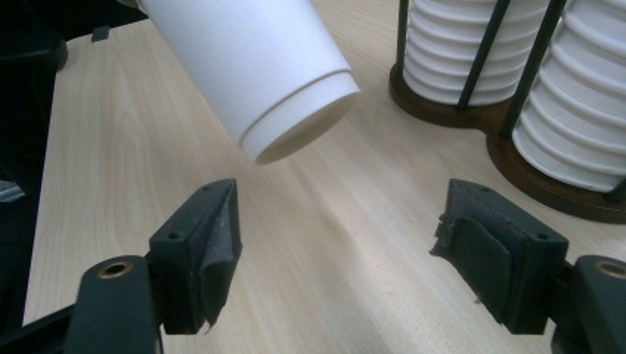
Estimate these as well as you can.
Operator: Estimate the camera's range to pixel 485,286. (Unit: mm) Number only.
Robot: 80
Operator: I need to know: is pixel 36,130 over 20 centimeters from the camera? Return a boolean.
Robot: true
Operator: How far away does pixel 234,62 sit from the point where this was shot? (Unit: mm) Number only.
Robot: 121
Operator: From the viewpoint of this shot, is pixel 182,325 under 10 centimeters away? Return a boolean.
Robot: true
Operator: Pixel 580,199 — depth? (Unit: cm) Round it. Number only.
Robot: 17
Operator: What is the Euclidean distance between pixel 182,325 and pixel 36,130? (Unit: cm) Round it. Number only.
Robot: 51
